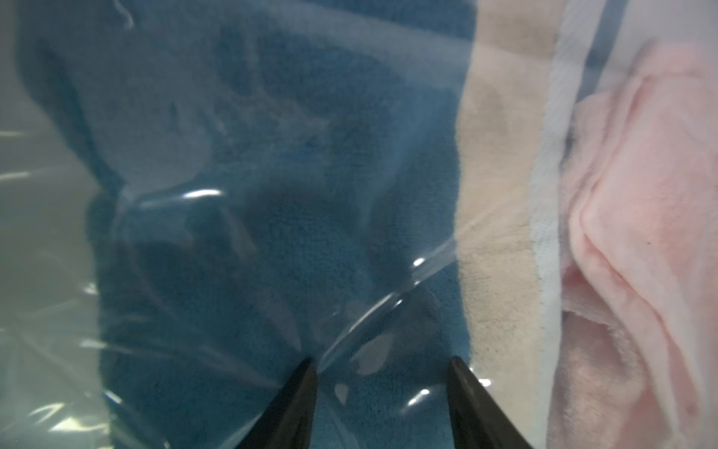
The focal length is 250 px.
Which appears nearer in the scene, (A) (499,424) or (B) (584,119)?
(A) (499,424)

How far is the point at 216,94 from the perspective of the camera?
0.227ft

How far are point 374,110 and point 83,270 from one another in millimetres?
96

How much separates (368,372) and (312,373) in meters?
0.022

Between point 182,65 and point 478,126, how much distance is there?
0.279ft

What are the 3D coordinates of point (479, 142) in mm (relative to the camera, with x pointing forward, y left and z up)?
(80, -35, 24)

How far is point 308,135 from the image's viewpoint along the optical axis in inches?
2.90

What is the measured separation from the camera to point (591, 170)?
8.7 centimetres

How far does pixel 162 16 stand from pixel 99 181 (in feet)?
0.143

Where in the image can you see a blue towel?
(272, 232)

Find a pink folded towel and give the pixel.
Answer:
(641, 232)

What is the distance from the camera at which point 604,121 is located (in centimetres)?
8.5

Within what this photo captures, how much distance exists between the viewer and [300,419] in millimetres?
77

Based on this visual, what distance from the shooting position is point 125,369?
0.272 ft

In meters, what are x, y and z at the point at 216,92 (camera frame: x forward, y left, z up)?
(0.069, 0.042, 0.034)

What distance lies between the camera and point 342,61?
0.070 m

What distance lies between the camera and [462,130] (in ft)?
0.255

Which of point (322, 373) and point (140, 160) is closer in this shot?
point (140, 160)
